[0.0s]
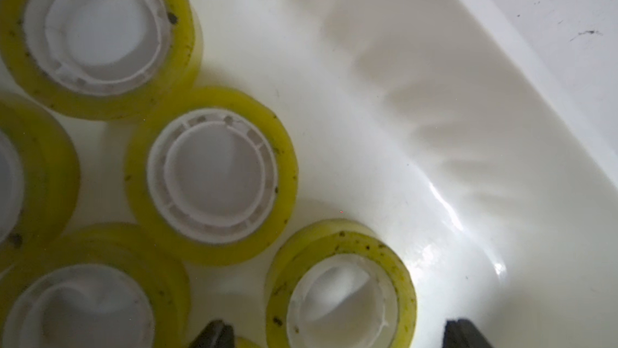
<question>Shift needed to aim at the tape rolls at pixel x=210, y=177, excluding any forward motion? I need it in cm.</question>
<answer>4.1 centimeters left and 2.4 centimeters up, roughly.</answer>
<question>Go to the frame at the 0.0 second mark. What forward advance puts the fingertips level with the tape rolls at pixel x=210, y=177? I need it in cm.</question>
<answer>The tape rolls at pixel x=210, y=177: 3.3 centimeters.</answer>
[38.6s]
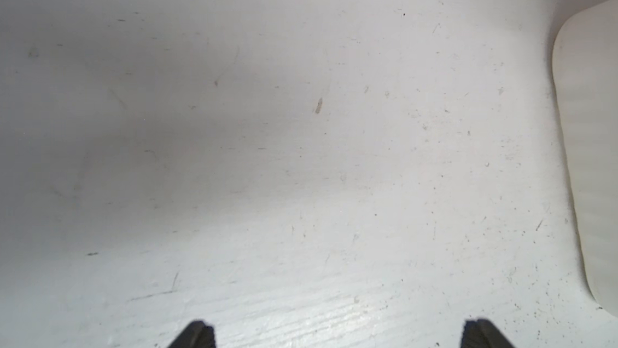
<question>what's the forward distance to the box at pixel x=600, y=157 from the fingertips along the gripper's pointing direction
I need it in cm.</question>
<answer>Looks like 14.5 centimeters.</answer>
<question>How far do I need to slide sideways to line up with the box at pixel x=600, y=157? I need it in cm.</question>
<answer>About 17.0 centimeters right, I think.</answer>
